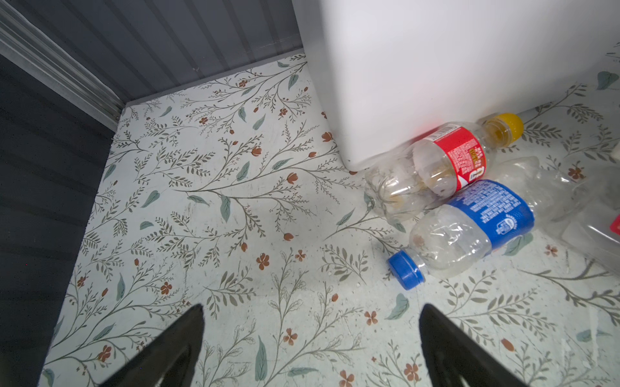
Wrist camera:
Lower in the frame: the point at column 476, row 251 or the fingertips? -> The fingertips.
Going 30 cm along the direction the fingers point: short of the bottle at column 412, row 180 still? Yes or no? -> No.
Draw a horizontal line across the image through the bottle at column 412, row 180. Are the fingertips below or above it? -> Below.
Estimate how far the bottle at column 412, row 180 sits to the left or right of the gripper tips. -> Right by 9.6 cm.
